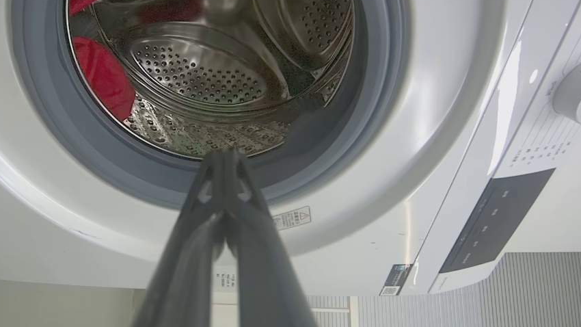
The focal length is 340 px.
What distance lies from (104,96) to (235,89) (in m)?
0.325

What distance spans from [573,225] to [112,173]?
0.563 meters

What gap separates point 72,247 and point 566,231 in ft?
2.035

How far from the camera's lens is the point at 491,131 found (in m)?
0.348

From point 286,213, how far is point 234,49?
0.411 m

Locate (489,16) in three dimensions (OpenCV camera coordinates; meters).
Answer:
(0.156, -0.117, 0.286)

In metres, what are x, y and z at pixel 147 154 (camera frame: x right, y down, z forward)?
(-0.180, -0.010, 0.401)

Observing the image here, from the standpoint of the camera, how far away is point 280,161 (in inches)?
15.81

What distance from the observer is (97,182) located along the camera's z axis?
1.173 ft

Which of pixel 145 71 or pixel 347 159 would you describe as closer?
pixel 347 159

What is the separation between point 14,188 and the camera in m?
0.326

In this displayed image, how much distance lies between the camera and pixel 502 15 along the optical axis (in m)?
0.282

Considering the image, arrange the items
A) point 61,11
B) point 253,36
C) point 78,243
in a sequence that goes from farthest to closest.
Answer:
point 253,36, point 78,243, point 61,11

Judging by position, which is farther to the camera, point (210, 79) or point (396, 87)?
point (210, 79)

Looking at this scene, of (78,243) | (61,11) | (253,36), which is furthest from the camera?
(253,36)

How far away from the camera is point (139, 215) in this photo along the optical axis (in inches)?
15.37

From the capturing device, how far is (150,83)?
69.2 centimetres

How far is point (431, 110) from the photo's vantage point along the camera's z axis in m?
0.340

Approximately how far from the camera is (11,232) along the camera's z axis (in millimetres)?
362

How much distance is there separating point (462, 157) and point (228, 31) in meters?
0.485

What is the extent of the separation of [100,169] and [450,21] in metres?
0.364

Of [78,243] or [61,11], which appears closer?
[61,11]

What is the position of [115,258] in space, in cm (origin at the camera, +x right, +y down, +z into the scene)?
(-21.9, 12.2, 40.1)
